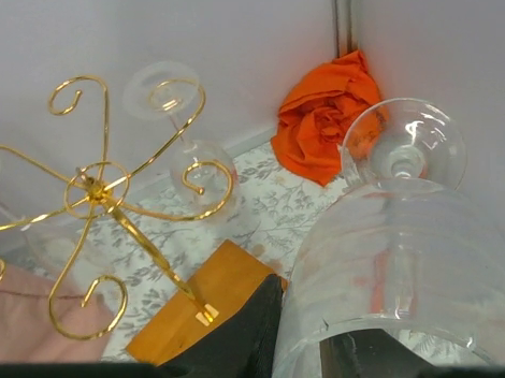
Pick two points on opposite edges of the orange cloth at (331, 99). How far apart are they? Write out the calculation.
True size ≈ 22.4 cm
Edge pixels: (291, 171), (360, 51)
Apparent size = sqrt((360 - 291)^2 + (171 - 51)^2) = 138 px
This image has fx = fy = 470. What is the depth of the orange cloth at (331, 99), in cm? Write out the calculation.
Distance from the camera = focal length * true size / apparent size = 470 * 22.4 / 138 = 76.3 cm
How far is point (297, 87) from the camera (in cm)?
79.1
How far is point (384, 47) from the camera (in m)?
0.673
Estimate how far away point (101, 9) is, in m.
0.553
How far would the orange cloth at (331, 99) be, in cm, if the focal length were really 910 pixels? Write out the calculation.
Distance from the camera = focal length * true size / apparent size = 910 * 22.4 / 138 = 147.7 cm
